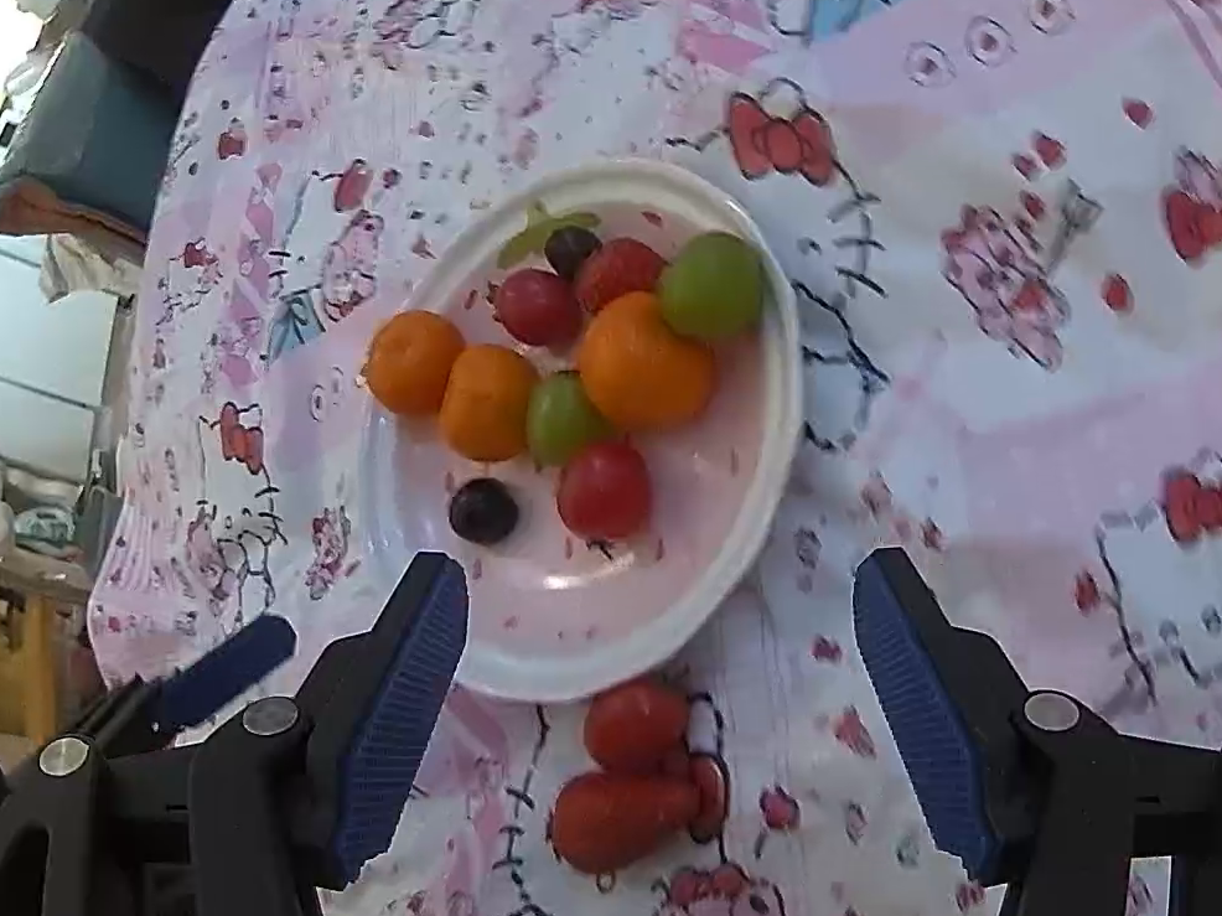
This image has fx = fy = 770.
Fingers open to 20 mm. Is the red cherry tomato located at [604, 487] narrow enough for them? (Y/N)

N

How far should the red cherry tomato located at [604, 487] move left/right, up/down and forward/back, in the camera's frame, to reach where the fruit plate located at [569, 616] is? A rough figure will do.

13 mm to the left; 48 mm down; 11 mm forward

